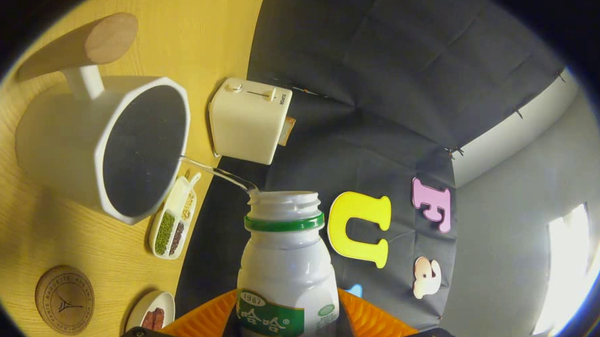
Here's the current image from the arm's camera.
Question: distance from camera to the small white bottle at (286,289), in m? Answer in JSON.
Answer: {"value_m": 0.080}

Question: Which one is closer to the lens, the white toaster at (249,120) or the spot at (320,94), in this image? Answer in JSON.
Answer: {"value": "white toaster at (249,120)"}

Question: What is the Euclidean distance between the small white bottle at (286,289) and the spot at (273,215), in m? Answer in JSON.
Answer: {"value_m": 0.038}

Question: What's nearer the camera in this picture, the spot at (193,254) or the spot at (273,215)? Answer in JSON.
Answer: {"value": "spot at (273,215)"}

